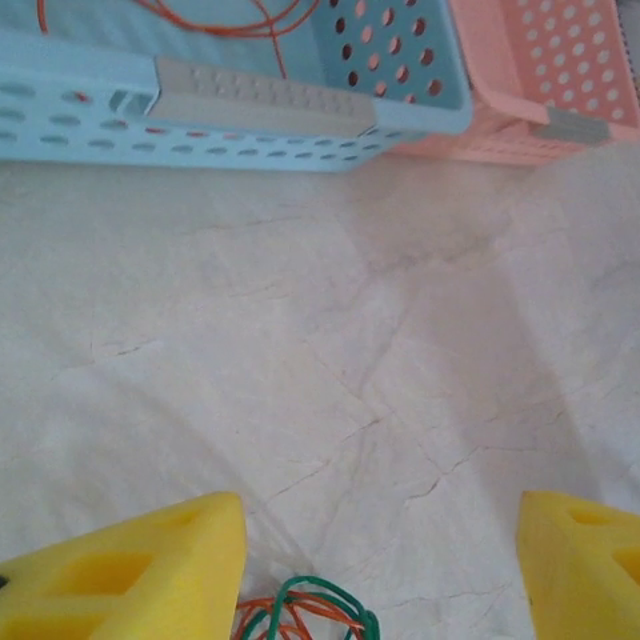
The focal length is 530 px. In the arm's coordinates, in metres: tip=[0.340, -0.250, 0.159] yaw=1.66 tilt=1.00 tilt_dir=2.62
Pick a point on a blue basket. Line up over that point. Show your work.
Blue basket: pixel (122, 87)
Going straight down, the gripper lands at: (131, 503)
Gap right in the image ≈ -0.043 m
Gap up in the image ≈ 0.101 m
Image right, in the arm's axes = (cos(yaw), sin(yaw)) = (cos(1.66), sin(1.66)) = (-0.089, 0.996)
Image up, in the arm's axes = (-sin(yaw), cos(yaw)) = (-0.996, -0.089)
Move = gap right · image right + gap up · image up = -0.043 · (-0.089, 0.996) + 0.101 · (-0.996, -0.089) = (-0.097, -0.052) m
Goal = tip + move = (0.340, -0.250) + (-0.097, -0.052) = (0.243, -0.302) m
Distance to move = √((-0.097)² + (-0.052)²) = 0.110 m
Lined up to begin with (within 0.02 m)? 0.110 ≥ 0.02, so no
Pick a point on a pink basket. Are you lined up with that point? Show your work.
Pink basket: pixel (554, 94)
Going straight down, the gripper lands at: (131, 503)
Gap right in the image ≈ 0.265 m
Gap up in the image ≈ 0.301 m
Image right, in the arm's axes = (cos(yaw), sin(yaw)) = (cos(1.66), sin(1.66)) = (-0.089, 0.996)
Image up, in the arm's axes = (-sin(yaw), cos(yaw)) = (-0.996, -0.089)
Move = gap right · image right + gap up · image up = 0.265 · (-0.089, 0.996) + 0.301 · (-0.996, -0.089) = (-0.323, 0.237) m
Goal = tip + move = (0.340, -0.250) + (-0.323, 0.237) = (0.017, -0.013) m
Distance to move = √((-0.323)² + 0.237²) = 0.401 m
Lined up (within 0.02 m)? 0.401 ≥ 0.02, so no
